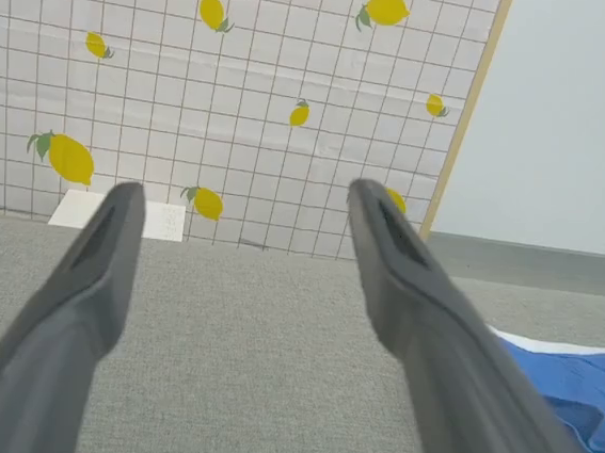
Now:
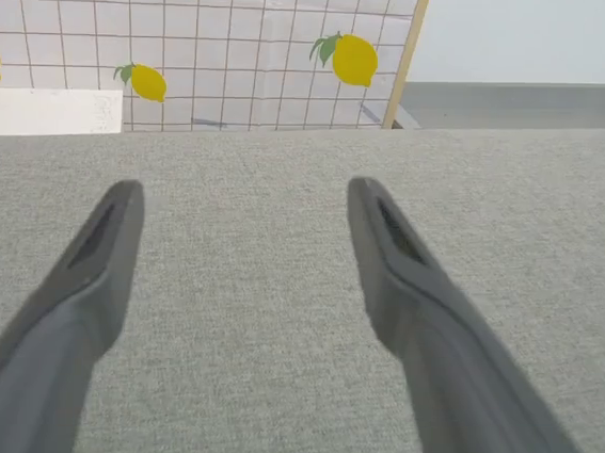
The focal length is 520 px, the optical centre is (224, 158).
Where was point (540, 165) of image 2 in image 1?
[508, 311]
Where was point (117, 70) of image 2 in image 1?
[185, 190]
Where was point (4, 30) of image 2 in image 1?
[103, 147]
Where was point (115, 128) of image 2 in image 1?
[177, 237]
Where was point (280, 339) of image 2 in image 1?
[306, 387]
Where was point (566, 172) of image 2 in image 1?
[526, 318]
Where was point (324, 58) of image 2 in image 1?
hidden
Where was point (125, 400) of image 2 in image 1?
[213, 402]
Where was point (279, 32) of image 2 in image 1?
[323, 176]
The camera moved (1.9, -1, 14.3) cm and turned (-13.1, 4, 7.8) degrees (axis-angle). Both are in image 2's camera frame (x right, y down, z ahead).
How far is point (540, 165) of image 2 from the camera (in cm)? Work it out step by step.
Match in image 1: (508, 311)
Lens distortion: small
Corrected for the turn = (508, 311) rotated by (13.1, -4, -7.8) degrees = (464, 151)
Disparity in x = 464 - 540 = -76 px
Pixels from centre = 464 - 224 = 240 px
Depth = (focal length * move right - pixels from centre * move ahead) / disparity = (520 * 1.9 - 240 * 14.3) / (-76) = (988 - 3432) / (-76) = -2444 / (-76) = 32.2 cm
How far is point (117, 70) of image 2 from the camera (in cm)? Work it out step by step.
Match in image 1: (185, 190)
Lens distortion: small
Corrected for the turn = (185, 190) rotated by (13.1, -4, -7.8) degrees = (144, 78)
Disparity in x = 144 - 117 = 27 px
Pixels from centre = 144 - 224 = -80 px
Depth = (focal length * move right - pixels from centre * move ahead) / disparity = (520 * 1.9 - (-80) * 14.3) / 27 = (988 - (-1144)) / 27 = 2132 / 27 = 79.0 cm
